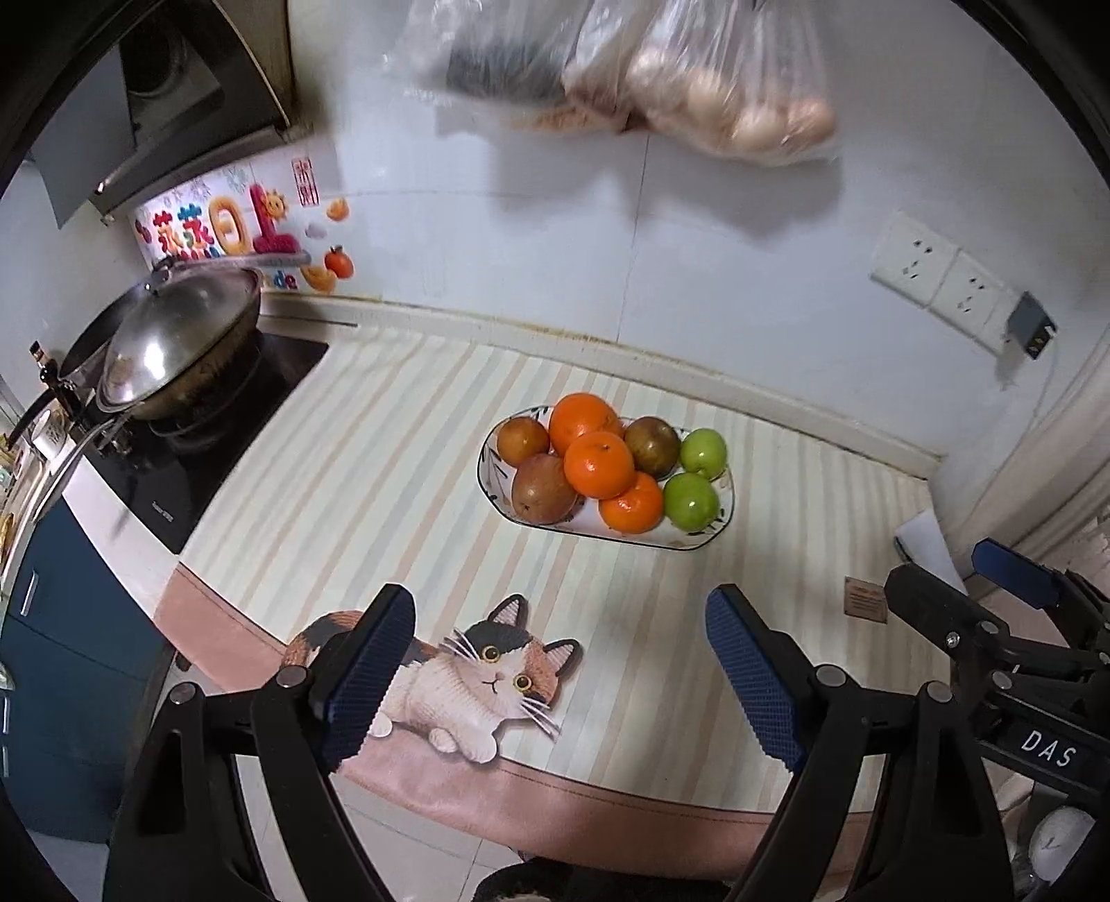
In 'from the camera, the small red tomato at x=337, y=261 is on the ___ of the round orange at x=599, y=465', which option is incorrect, right or left?
Right
If every pixel's y were replaced by height minus y, which side would the small red tomato at x=337, y=261 land on, left or right?
Left
If this photo were turned upside down, which would then appear higher in it: the small red tomato at x=337, y=261 or the round orange at x=599, y=465?
The round orange
If an ultrasonic sensor beside the lens pinged both, which echo would return first: the small red tomato at x=337, y=261 or the round orange at x=599, y=465?
The round orange
